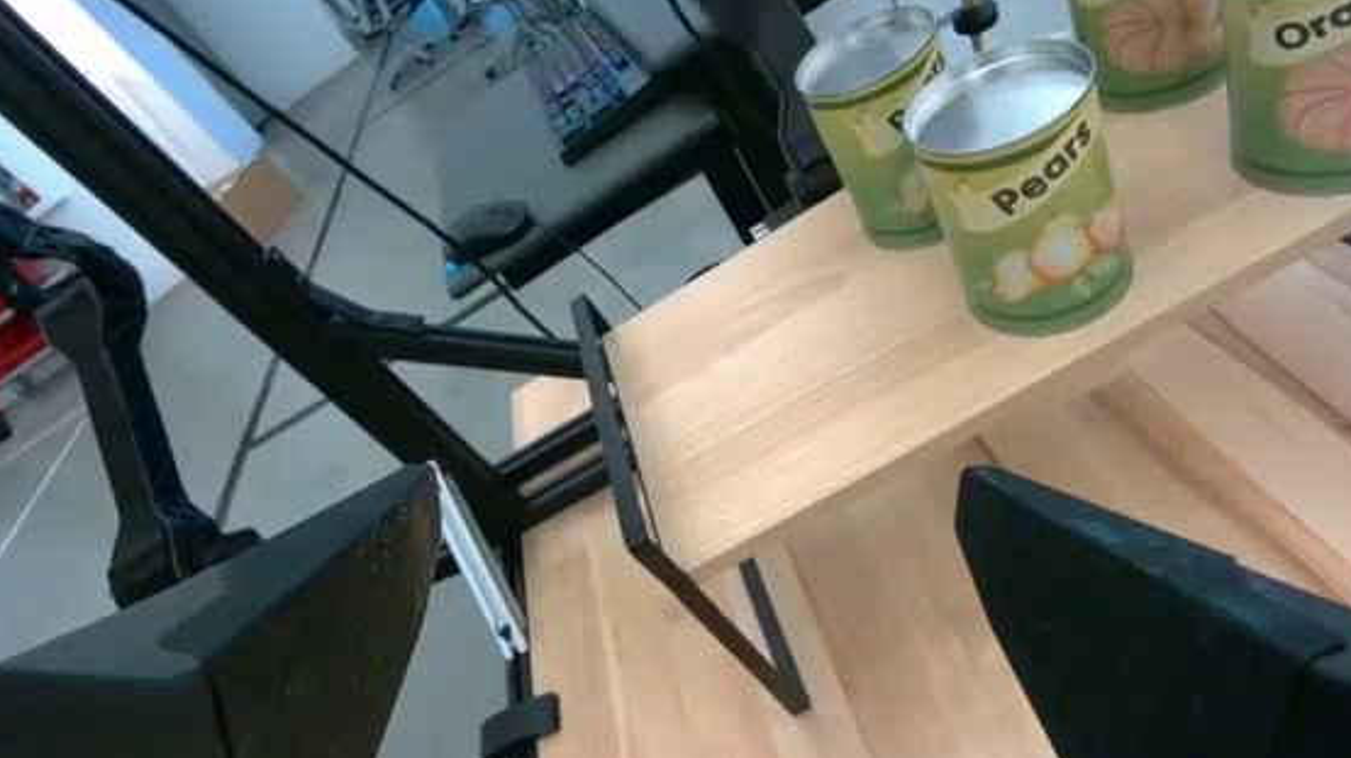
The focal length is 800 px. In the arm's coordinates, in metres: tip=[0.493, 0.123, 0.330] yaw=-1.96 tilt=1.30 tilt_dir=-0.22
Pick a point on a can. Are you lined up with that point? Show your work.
Can: at (1008, 113)
Spot straight below the gripper: below the image
Gap right in the image ≈ 0.093 m
Gap up in the image ≈ 0.203 m
Image right, in the arm's axes = (cos(yaw), sin(yaw)) = (cos(-1.96), sin(-1.96)) = (-0.379, -0.925)
Image up, in the arm's axes = (-sin(yaw), cos(yaw)) = (0.925, -0.379)
Move = gap right × image right + gap up × image up = 0.093 × (-0.379, -0.925) + 0.203 × (0.925, -0.379) = (0.153, -0.163) m
Target = tip + move = (0.493, 0.123) + (0.153, -0.163) = (0.646, -0.040) m
Distance to move = √(0.153² + (-0.163)²) = 0.224 m
Lined up (within 0.02 m)? 0.224 ≥ 0.02, so no
